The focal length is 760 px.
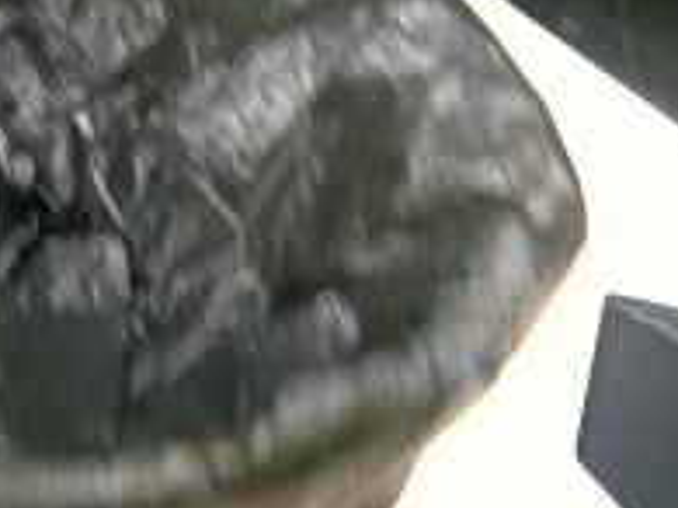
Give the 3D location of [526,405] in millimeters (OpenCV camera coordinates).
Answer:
(86, 71, 378)

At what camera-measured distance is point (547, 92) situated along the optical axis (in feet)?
1.853

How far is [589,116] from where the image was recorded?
0.552m

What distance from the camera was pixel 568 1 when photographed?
1.680 meters

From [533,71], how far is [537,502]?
34.0cm

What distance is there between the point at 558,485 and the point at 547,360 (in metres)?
0.068

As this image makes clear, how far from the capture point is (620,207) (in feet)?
1.604

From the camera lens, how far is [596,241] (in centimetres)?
46.4

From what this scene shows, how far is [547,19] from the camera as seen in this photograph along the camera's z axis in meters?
1.685

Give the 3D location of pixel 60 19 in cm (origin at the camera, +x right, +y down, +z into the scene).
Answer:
(-8.8, -7.5, 23.1)

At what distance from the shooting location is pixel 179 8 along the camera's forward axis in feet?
0.797

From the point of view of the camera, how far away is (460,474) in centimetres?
34.6

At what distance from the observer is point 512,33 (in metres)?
0.615

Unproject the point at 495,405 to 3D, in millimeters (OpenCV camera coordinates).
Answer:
(71, 71, 375)
